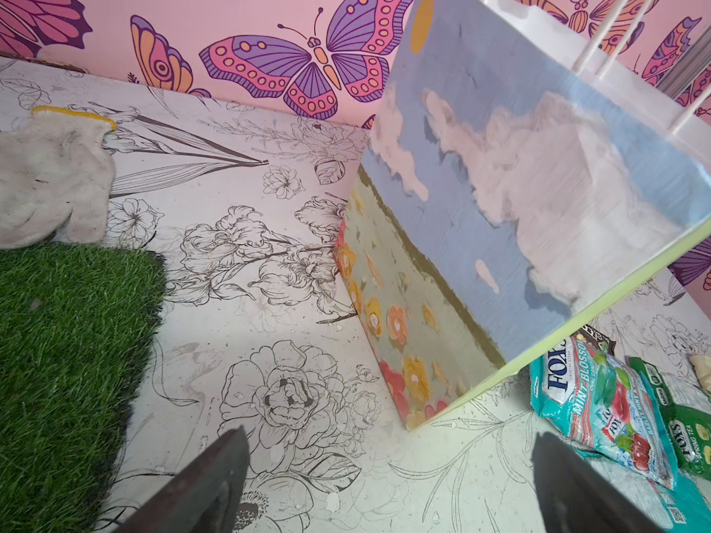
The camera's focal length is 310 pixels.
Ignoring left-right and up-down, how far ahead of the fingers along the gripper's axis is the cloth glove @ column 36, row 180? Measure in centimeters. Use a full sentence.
The axial distance from the jaws to the cloth glove @ column 36, row 180 is 25.0 cm.

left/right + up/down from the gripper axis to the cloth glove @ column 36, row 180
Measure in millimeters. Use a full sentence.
To center the cloth glove @ column 36, row 180 on the tool axis, the gripper moves 350 mm left and 26 mm up.

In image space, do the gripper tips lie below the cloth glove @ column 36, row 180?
Yes.

